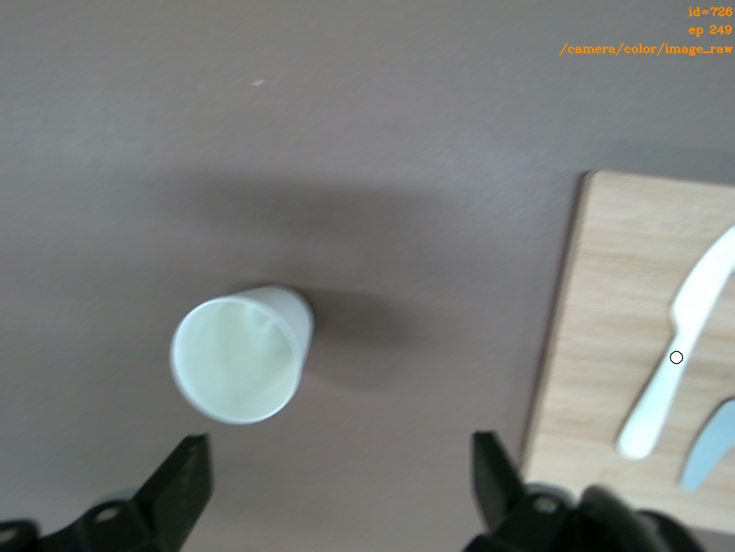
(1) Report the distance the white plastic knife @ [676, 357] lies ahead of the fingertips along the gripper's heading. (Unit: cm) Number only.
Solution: 12.7
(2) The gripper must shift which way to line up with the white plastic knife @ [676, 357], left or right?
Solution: right
